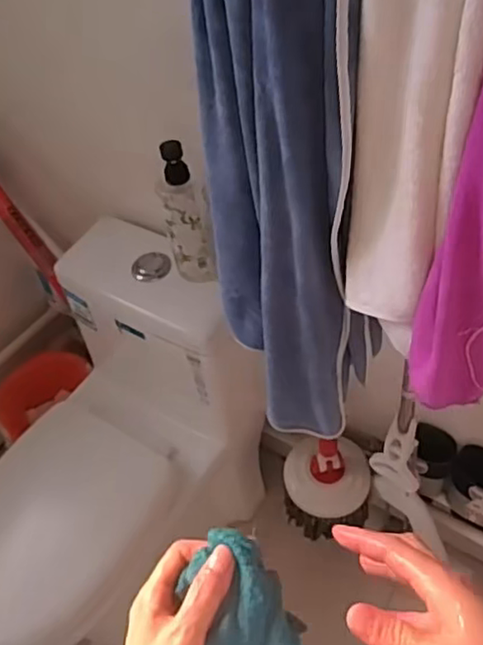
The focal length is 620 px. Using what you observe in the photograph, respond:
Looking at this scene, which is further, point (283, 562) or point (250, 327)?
point (283, 562)

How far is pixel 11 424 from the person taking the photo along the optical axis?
156.3cm

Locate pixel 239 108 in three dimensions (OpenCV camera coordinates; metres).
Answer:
(-0.001, -0.190, 0.532)

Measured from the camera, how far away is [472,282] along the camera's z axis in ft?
1.50

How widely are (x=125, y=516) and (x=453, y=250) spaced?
0.91m

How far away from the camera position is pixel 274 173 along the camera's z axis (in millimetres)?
549

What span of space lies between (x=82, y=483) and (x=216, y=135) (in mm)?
821

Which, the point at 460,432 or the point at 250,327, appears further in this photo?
the point at 460,432

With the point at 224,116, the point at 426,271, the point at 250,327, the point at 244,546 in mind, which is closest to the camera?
the point at 244,546

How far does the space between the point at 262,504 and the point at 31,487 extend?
574 mm

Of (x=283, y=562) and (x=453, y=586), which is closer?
(x=453, y=586)

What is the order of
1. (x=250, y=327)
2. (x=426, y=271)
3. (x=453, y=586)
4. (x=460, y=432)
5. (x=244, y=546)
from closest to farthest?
1. (x=453, y=586)
2. (x=244, y=546)
3. (x=426, y=271)
4. (x=250, y=327)
5. (x=460, y=432)

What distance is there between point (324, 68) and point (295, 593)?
1335 millimetres

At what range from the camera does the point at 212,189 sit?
24.90 inches

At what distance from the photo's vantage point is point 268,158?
1.780 ft

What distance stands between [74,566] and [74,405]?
0.920 feet

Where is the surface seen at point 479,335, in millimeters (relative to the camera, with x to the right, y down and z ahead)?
(197, 10, 509)

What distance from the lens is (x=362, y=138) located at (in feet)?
1.60

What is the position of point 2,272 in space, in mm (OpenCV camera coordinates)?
(-591, -129, 1564)

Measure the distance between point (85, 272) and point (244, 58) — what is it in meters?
0.72

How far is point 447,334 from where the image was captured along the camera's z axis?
49.8cm

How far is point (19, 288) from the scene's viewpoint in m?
1.59

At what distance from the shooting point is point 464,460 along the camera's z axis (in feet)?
3.72
